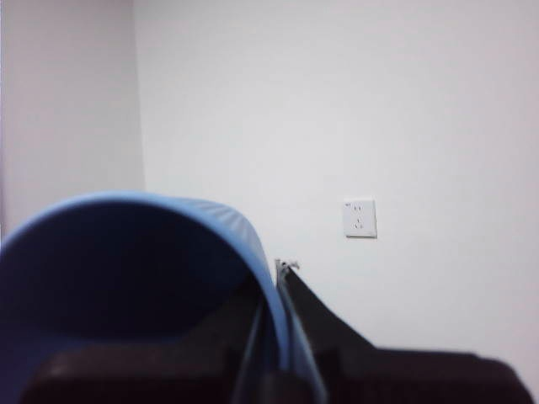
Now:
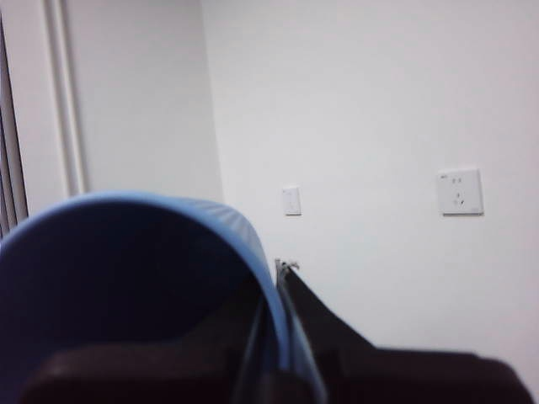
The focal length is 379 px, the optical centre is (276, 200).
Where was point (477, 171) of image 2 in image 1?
[373, 201]
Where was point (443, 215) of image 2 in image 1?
[346, 236]
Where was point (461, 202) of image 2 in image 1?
[360, 226]
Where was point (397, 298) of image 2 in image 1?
hidden
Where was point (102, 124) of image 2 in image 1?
[24, 126]
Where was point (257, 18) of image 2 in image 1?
[194, 45]
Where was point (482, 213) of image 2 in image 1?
[376, 237]
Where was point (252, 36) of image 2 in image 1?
[188, 60]
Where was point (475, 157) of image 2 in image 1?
[372, 191]
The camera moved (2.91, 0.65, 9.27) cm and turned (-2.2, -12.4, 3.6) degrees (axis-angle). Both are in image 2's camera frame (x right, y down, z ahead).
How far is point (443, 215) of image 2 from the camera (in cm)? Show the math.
Same point in image 1: (346, 236)
Lens distortion: small
Corrected for the turn = (346, 236) rotated by (2.2, 12.4, -3.6) degrees = (437, 216)
Parallax in x = 437 − 443 = -6 px, too small to triangulate
Depth ≈ 79.2 cm
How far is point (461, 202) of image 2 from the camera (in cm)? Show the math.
Same point in image 1: (360, 226)
Lens distortion: small
Corrected for the turn = (360, 226) rotated by (2.2, 12.4, -3.6) degrees = (453, 204)
Parallax in x = 453 − 461 = -8 px, too small to triangulate
Depth ≈ 75.9 cm
